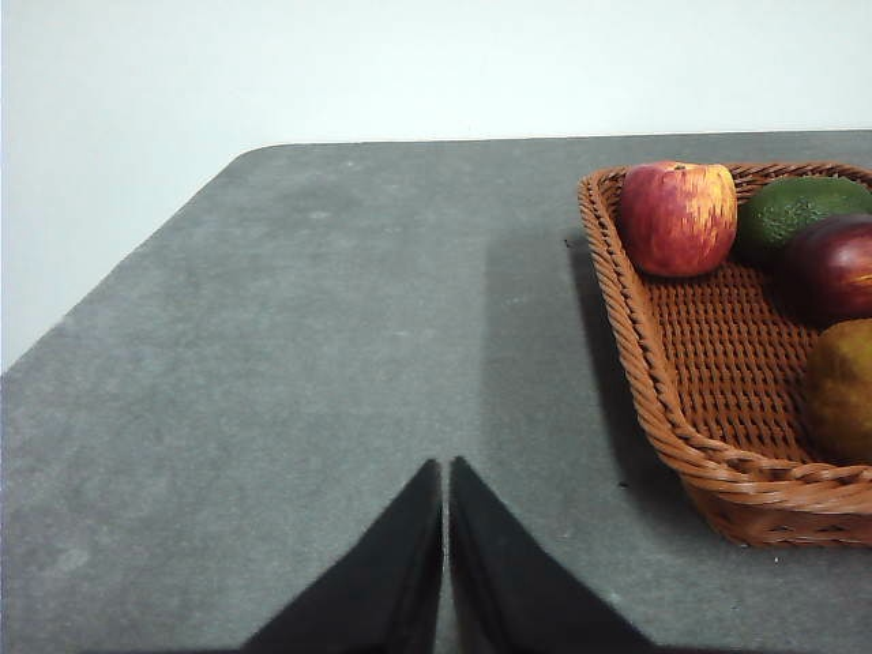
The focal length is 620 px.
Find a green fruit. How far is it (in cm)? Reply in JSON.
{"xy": [797, 207], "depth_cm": 36.7}
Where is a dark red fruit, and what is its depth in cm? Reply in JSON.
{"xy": [834, 267], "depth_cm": 31.6}
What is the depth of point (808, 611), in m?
0.22
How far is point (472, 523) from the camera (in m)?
0.09
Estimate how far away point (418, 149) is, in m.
0.69
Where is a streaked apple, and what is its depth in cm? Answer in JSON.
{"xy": [677, 217], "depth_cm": 35.8}
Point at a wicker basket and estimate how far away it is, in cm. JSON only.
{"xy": [654, 395], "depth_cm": 22.7}
